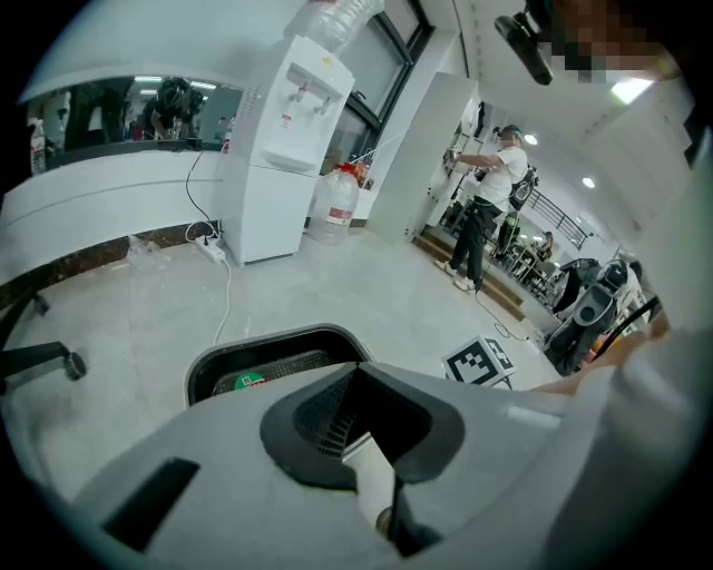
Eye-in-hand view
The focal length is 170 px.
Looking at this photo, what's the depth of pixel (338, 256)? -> About 40.0 in.
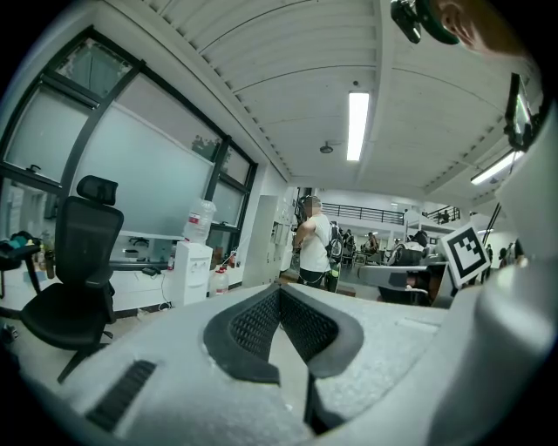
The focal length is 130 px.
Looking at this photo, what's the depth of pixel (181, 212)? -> About 62.2 in.
